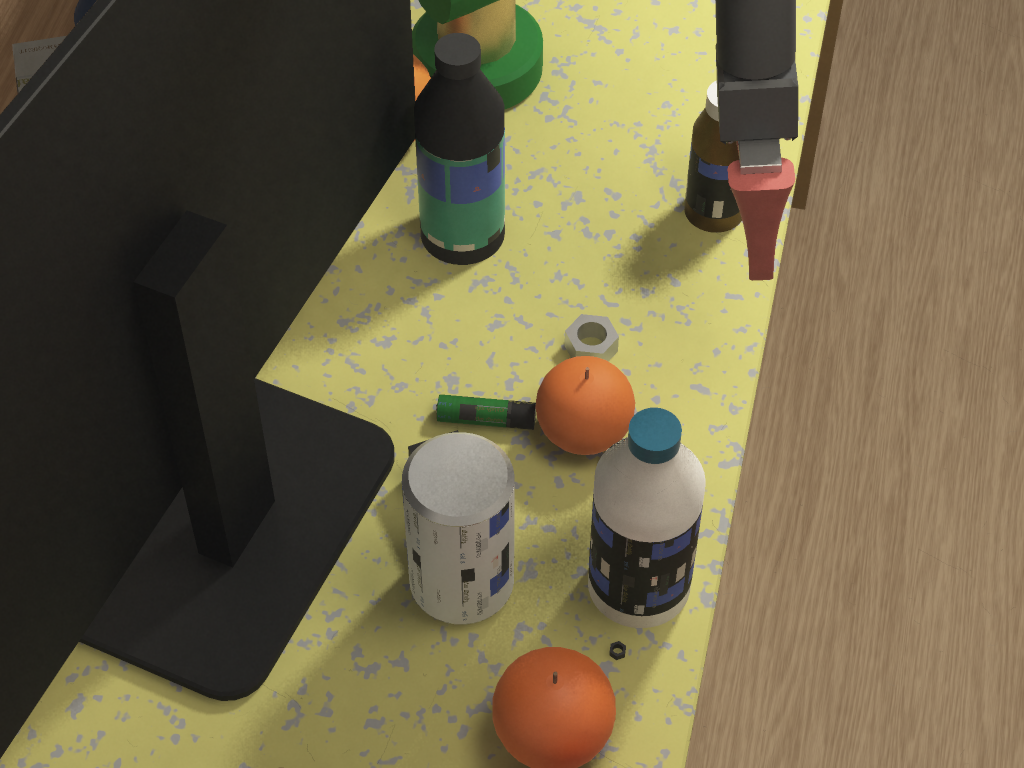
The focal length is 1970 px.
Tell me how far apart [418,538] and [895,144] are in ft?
5.02

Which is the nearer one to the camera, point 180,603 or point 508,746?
point 508,746

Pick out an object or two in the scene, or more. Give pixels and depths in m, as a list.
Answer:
- battery (486, 412): 1.307 m
- nut (594, 330): 1.358 m

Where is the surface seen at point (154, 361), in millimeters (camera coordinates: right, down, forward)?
(-197, -12, 1086)

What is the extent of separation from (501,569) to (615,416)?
13.8 cm

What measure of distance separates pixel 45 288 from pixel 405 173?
0.54 metres

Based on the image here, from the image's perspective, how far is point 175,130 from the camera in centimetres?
102.0

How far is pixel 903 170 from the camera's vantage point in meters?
2.51

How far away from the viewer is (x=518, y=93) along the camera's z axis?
1484 millimetres

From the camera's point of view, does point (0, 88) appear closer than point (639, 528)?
No

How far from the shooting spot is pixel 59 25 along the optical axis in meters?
2.03

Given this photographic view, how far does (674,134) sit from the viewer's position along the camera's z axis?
1.48 m

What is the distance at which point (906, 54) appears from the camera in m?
2.63

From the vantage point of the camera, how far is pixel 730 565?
215.9 cm

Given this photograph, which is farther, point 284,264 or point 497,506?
point 284,264

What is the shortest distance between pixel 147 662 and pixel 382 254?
0.36 metres

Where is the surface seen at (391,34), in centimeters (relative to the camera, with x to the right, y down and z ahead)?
(-7.7, -22.2, 125.5)

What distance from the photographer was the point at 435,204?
1.36 metres
